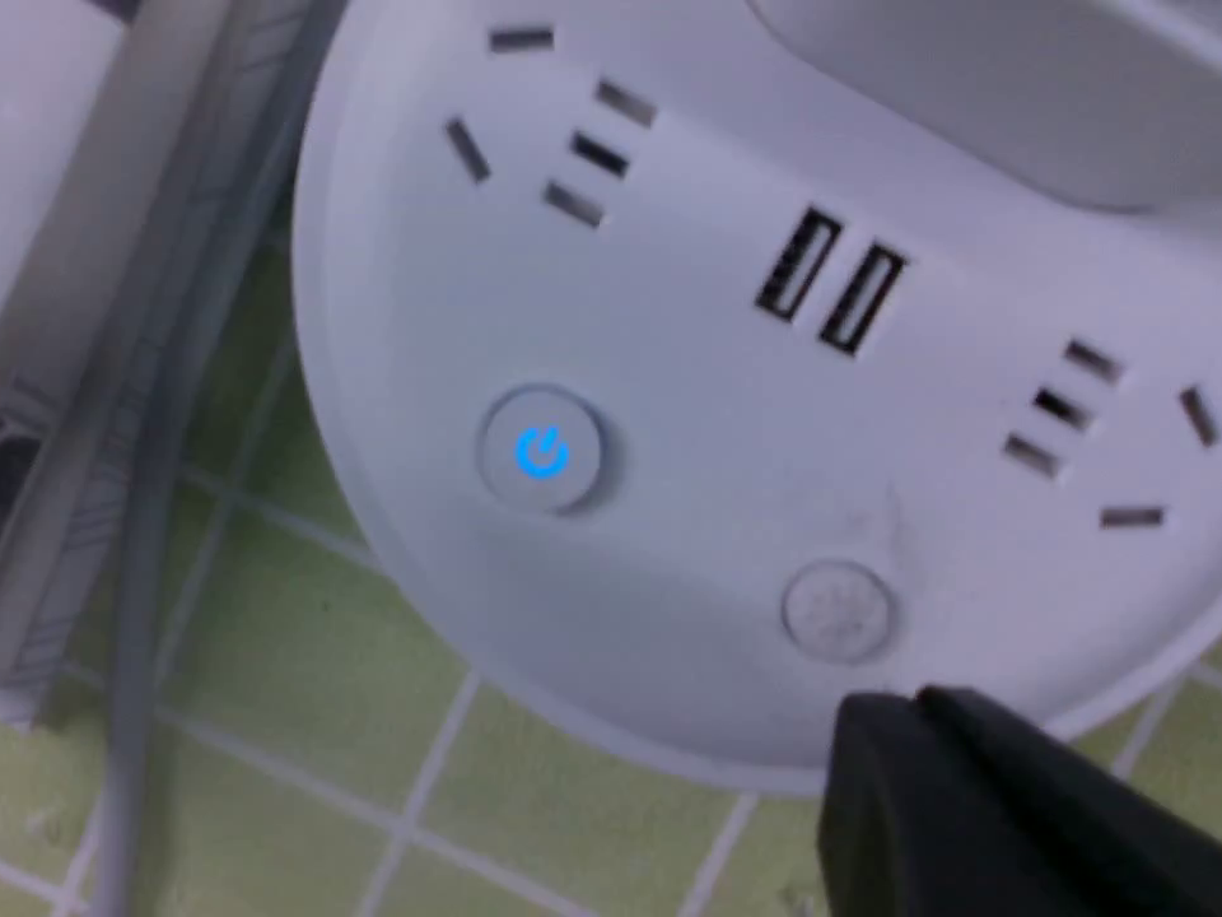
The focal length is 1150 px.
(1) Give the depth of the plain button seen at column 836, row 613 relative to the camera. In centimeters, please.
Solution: Approx. 14.4 cm
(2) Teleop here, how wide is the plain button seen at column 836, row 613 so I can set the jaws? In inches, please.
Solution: Approx. 0.5 in
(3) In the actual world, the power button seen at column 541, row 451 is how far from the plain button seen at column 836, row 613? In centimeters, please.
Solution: Approx. 4.2 cm
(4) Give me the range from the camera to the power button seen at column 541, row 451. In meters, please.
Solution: Approx. 0.143 m
